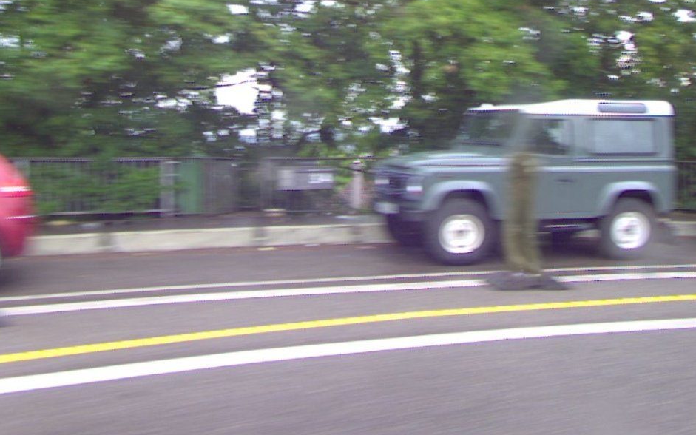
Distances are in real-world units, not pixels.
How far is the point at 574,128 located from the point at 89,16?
6896 mm

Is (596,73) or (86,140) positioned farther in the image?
(596,73)

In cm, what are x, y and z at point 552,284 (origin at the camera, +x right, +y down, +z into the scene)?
(206, 64, 764)

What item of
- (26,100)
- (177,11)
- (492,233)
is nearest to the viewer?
(492,233)

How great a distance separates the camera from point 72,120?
10.9 m

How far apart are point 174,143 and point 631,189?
6988 millimetres

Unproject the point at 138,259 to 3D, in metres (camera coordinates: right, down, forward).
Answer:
(-2.64, 0.50, 9.13)

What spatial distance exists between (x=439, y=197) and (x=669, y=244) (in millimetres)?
3846

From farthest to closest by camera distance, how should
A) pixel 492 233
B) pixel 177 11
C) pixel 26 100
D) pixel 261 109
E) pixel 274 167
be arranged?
pixel 274 167
pixel 261 109
pixel 26 100
pixel 177 11
pixel 492 233

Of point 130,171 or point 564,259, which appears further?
point 130,171

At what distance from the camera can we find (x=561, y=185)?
30.3 feet

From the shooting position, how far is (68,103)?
11.3 metres

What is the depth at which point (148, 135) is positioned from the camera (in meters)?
13.3

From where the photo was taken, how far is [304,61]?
13.5 meters

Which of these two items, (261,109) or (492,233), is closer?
(492,233)

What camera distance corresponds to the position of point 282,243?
9727 millimetres

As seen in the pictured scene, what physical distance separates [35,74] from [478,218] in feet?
20.7

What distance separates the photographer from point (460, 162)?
8.64m

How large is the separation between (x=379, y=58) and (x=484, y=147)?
4002 mm

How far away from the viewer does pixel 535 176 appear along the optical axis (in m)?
9.14

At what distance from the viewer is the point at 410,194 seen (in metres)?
8.86

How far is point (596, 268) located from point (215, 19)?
6189mm

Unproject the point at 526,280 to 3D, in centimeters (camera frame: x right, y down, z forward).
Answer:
(180, 59, 764)
